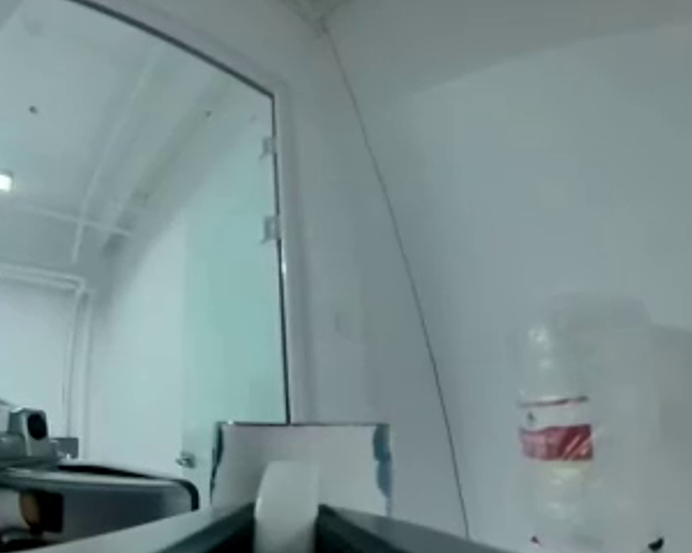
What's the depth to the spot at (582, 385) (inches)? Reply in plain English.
The camera is separated from the spot at (582, 385) by 19.4 in.
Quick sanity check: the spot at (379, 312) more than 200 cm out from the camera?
no
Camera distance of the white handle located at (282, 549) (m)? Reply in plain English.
The white handle located at (282, 549) sits 0.079 m from the camera.
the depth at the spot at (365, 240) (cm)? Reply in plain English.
From the viewpoint of this photo, the spot at (365, 240) is 115.4 cm away.
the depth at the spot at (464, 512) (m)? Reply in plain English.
The distance between the lens and the spot at (464, 512) is 0.727 m.
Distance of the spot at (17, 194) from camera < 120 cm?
no
